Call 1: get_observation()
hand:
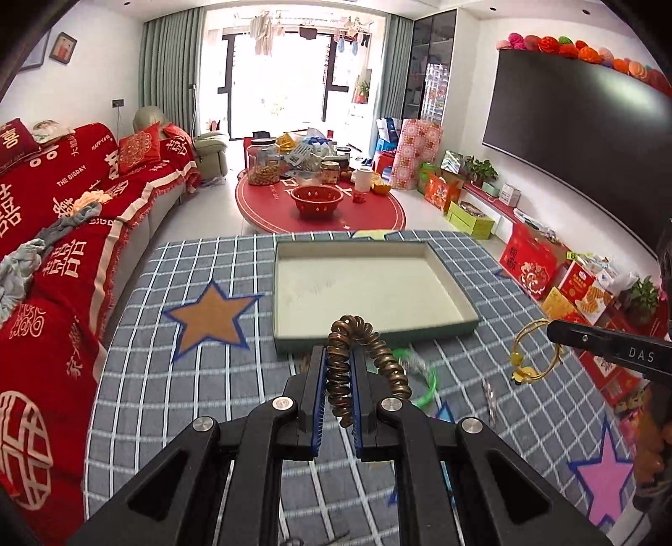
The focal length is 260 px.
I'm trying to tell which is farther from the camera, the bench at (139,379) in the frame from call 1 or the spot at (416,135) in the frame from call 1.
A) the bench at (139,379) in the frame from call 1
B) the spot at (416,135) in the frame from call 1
B
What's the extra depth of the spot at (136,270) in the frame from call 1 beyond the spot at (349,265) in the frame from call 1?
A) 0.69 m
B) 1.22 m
A
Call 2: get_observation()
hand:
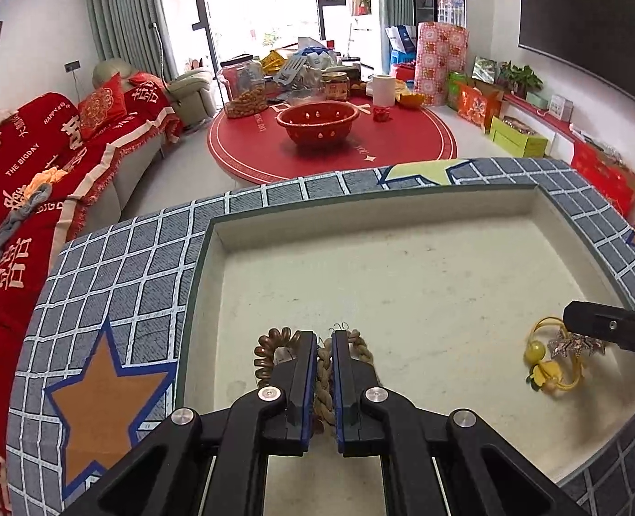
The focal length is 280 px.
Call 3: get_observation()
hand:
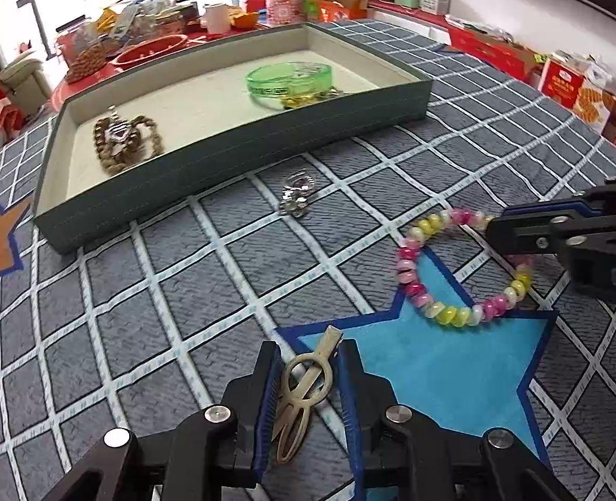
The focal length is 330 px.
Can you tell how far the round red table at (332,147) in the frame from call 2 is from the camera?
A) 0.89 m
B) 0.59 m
B
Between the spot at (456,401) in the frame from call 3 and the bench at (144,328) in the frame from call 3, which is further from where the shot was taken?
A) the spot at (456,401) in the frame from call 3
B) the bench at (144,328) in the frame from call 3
B
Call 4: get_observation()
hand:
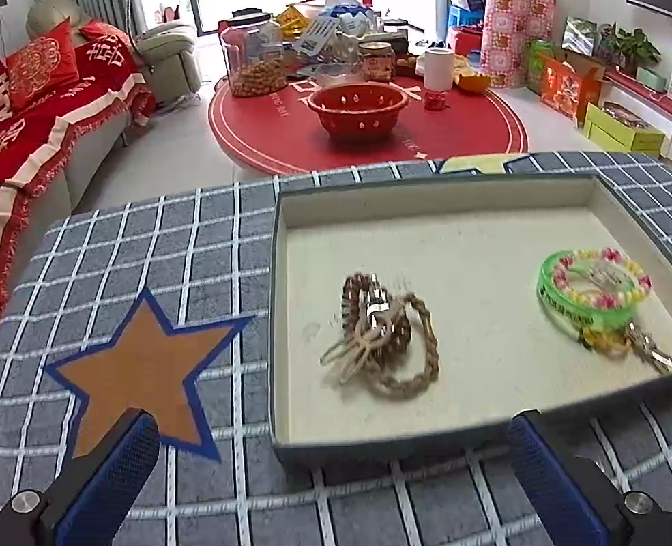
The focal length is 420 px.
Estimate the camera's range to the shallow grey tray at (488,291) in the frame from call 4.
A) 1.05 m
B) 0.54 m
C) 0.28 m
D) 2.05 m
C
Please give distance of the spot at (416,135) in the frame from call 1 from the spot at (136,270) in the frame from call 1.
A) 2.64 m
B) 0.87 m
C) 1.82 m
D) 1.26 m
A
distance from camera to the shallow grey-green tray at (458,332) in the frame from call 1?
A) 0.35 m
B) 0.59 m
A
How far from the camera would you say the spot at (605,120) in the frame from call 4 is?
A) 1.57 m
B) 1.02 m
A
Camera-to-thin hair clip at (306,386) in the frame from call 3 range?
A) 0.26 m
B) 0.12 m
B
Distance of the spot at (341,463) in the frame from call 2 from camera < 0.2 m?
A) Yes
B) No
A
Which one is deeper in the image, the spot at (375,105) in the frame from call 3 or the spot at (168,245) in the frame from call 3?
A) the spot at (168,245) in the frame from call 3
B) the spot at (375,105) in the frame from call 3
B
